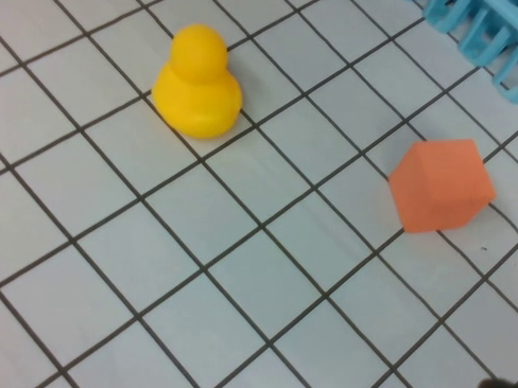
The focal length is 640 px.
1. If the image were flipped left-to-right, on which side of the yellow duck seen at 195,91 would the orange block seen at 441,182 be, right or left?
left
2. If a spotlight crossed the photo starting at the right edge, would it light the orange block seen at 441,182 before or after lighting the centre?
before
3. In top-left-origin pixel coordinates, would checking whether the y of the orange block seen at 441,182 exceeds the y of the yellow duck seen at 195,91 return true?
yes
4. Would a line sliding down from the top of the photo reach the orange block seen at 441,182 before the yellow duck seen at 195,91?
no
